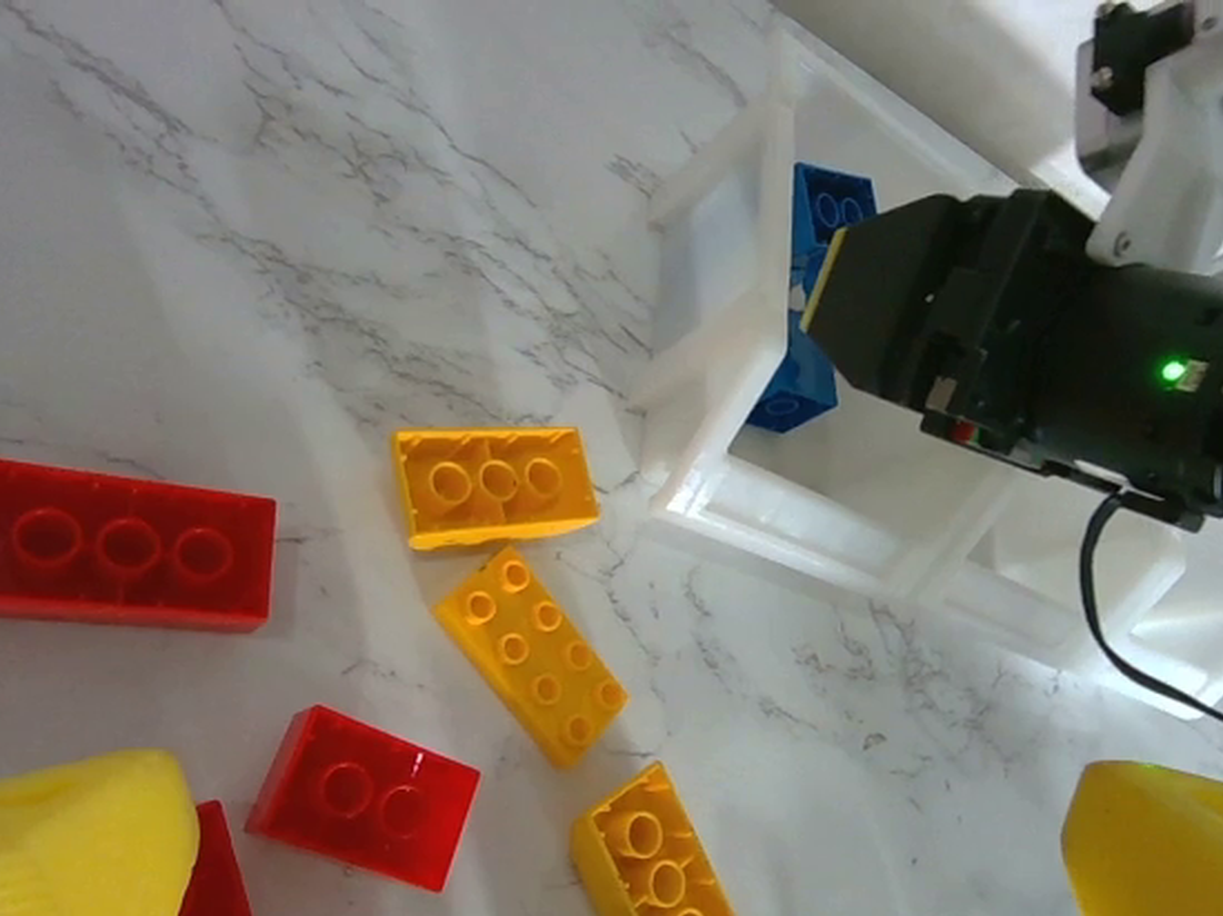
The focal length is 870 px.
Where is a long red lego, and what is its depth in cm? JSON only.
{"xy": [76, 545], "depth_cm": 19.3}
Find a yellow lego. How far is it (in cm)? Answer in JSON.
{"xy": [650, 879], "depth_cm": 25.3}
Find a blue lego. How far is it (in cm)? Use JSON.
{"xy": [832, 201], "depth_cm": 32.6}
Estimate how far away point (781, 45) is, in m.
0.313
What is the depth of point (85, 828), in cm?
7.5
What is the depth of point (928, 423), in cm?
25.2
